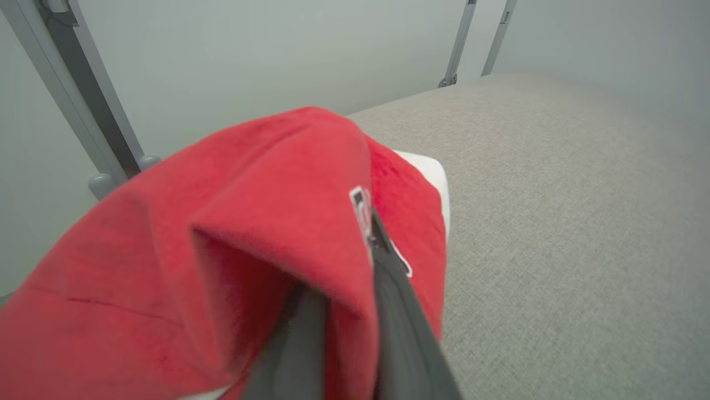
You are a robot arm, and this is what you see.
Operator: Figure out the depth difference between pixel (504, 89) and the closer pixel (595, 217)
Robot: 11.6 inches
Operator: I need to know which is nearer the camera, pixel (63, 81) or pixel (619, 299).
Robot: pixel (619, 299)
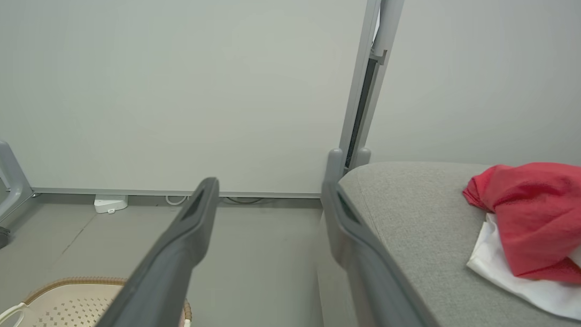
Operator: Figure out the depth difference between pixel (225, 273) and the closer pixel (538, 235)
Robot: 15.9 inches
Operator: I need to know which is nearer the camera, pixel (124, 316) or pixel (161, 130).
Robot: pixel (124, 316)
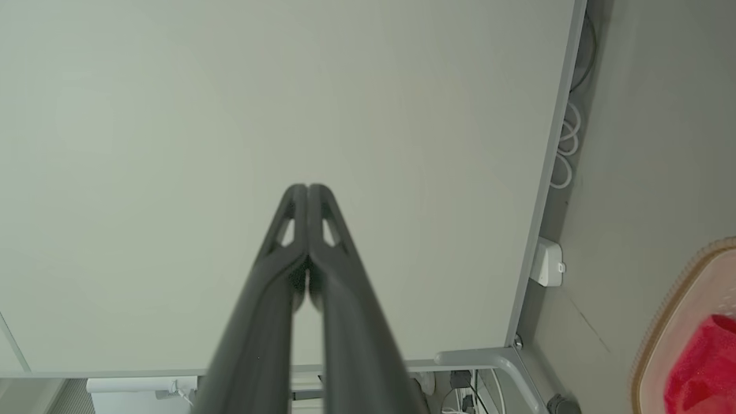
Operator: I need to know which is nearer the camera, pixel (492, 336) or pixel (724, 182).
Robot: pixel (724, 182)
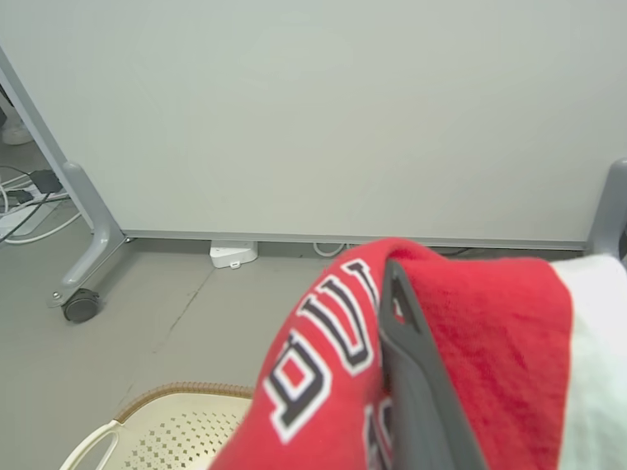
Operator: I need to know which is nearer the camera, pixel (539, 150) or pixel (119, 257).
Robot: pixel (539, 150)
